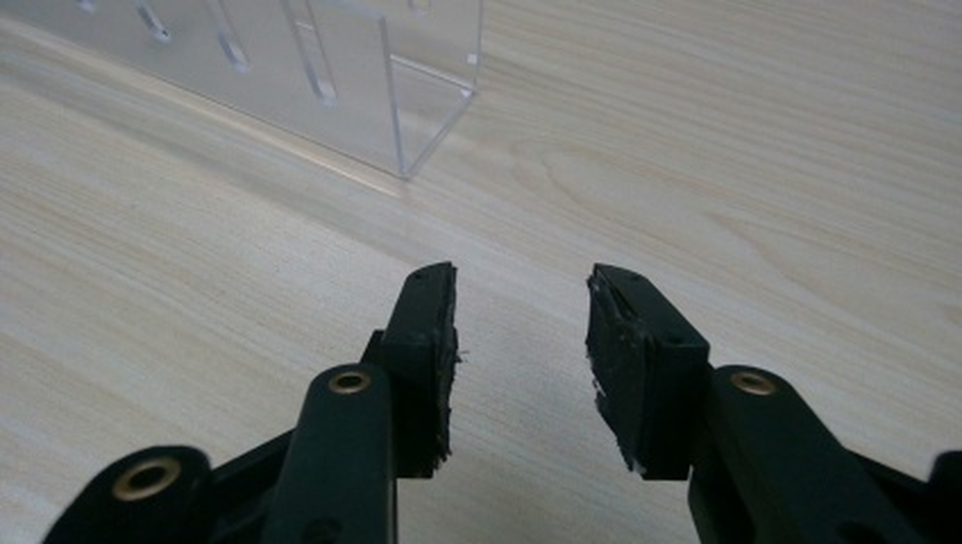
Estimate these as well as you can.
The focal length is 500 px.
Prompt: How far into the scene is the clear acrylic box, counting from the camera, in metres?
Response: Approx. 0.156 m.

